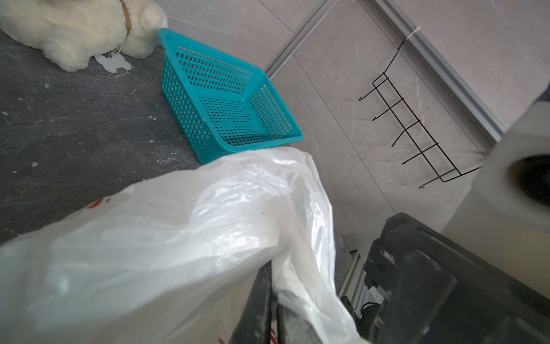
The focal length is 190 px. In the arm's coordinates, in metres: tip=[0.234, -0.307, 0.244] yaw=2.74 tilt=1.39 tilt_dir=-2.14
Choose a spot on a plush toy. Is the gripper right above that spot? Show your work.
Plush toy: pixel (75, 30)
Spot straight below the gripper: (129, 343)
Offset right in the image ≈ -0.253 m
Offset up in the image ≈ 0.298 m
Image right, in the arm's axes = (cos(yaw), sin(yaw)) = (cos(2.74), sin(2.74)) = (-0.920, 0.391)
Image up, in the arm's axes = (-sin(yaw), cos(yaw)) = (-0.391, -0.920)
Move = offset right × image right + offset up × image up = -0.253 × (-0.920, 0.391) + 0.298 × (-0.391, -0.920) = (0.116, -0.373) m
New position = tip + move = (0.234, -0.307) + (0.116, -0.373) = (0.350, -0.680) m
Distance to move = √(0.116² + (-0.373)²) = 0.391 m
Lined up (within 0.02 m)? 0.391 ≥ 0.02, so no
